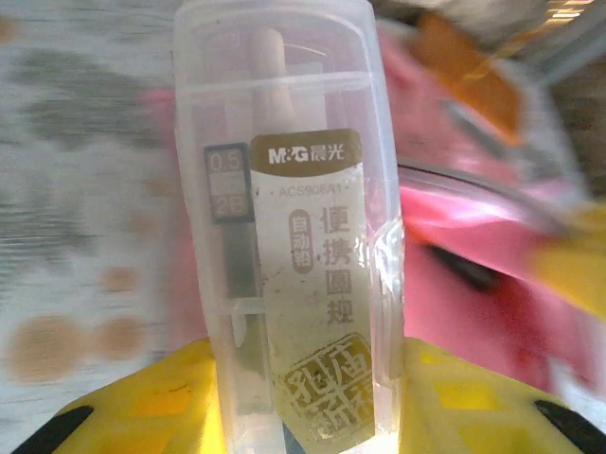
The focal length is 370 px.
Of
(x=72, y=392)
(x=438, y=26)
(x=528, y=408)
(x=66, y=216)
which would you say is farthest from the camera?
(x=438, y=26)

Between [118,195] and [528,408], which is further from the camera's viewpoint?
[118,195]

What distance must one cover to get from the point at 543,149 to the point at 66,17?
0.660 m

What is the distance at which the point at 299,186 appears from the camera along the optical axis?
78 mm

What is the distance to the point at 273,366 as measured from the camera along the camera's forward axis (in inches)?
3.09

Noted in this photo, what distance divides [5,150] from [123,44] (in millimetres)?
134

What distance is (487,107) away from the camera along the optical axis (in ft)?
1.739

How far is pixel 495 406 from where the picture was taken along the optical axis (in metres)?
0.061

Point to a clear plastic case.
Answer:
[284,189]

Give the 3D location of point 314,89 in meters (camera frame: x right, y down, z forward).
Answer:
(0.002, -0.031, 0.083)

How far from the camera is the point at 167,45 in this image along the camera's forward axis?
1.101 feet

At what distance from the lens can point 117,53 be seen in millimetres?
311

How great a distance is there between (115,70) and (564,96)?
784mm

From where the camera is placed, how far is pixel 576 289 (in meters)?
0.150

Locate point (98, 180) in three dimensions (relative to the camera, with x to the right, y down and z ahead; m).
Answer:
(-0.153, -0.035, 0.270)

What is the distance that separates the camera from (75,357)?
0.752ft

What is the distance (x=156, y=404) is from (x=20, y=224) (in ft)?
0.779

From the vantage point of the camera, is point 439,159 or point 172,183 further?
point 439,159
